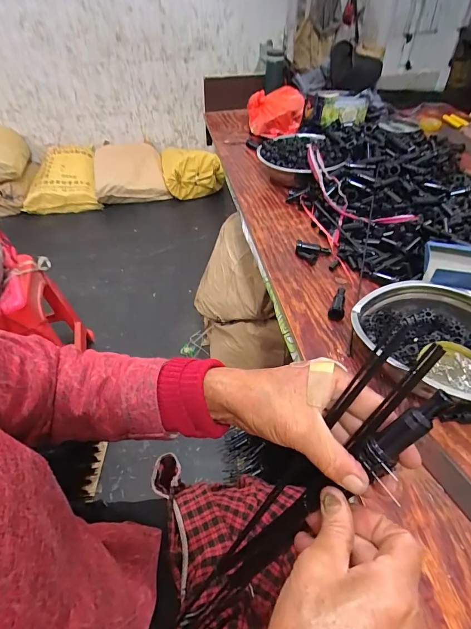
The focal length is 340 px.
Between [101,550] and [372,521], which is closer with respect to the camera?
[372,521]

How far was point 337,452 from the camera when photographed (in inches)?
9.49

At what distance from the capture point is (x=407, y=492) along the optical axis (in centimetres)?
37.0

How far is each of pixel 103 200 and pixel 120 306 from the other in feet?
3.66

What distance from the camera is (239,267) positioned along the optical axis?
41.41 inches

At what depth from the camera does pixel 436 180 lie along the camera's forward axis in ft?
2.74

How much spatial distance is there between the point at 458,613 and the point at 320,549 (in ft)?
0.64

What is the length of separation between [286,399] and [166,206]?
2.73 metres

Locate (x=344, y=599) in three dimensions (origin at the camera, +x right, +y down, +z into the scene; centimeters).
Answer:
(6.0, 15.7, 19.0)

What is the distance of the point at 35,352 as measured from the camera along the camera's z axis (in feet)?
1.01

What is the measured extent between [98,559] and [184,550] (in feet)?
0.47

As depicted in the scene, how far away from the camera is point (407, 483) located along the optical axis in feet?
1.23

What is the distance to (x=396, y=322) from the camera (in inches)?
20.29

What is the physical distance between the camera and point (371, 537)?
0.24 m

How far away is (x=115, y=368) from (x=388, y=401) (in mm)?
235

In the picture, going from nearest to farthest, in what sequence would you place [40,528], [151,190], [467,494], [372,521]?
[40,528]
[372,521]
[467,494]
[151,190]

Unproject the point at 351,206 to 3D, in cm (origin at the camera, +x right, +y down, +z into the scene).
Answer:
(25.3, -23.6, 75.4)

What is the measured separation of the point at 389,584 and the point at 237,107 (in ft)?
5.43

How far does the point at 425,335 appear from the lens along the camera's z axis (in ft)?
1.67

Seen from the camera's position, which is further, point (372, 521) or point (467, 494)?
point (467, 494)

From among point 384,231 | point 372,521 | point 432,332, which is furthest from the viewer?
point 384,231

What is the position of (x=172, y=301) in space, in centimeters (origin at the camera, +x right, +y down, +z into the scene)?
(-35.0, -7.3, 192.7)

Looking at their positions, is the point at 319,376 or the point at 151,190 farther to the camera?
the point at 151,190
